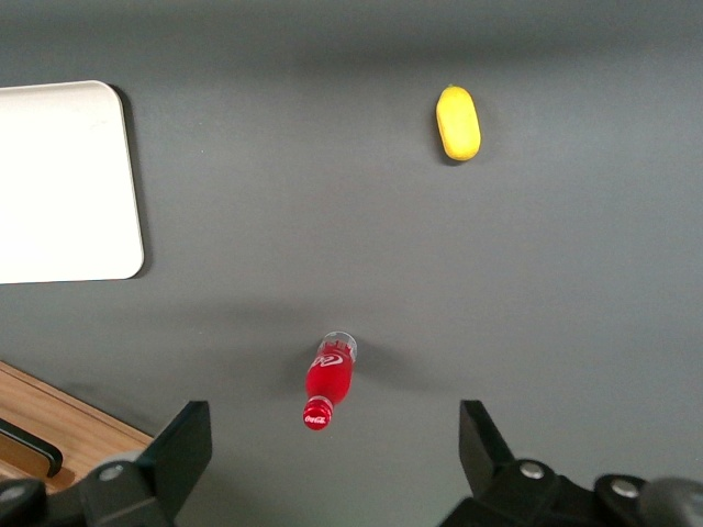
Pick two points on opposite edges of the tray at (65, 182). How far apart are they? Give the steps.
Physical span ≈ 27.0 cm
Opposite edges: (64, 84), (72, 280)
Span in pixels = √((72 - 64)² + (280 - 84)²) = 196 px
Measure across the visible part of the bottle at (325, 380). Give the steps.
Physical span ≈ 5.3 cm
Opposite edges: (305, 376), (350, 385)
Span in pixels = √((350 - 305)² + (385 - 376)²) = 46 px
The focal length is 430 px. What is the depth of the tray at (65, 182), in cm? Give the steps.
Depth = focal length × physical span / span in pixels = 430 × 27.0 / 196 = 59.2 cm
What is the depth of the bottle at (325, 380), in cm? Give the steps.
Depth = focal length × physical span / span in pixels = 430 × 5.3 / 46 = 49.5 cm
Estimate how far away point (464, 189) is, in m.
0.552
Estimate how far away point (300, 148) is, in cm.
55.7
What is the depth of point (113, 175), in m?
0.577
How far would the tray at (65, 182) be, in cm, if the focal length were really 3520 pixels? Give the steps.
Depth = focal length × physical span / span in pixels = 3520 × 27.0 / 196 = 484.9 cm
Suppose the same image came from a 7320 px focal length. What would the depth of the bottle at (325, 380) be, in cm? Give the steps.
Depth = focal length × physical span / span in pixels = 7320 × 5.3 / 46 = 843.4 cm
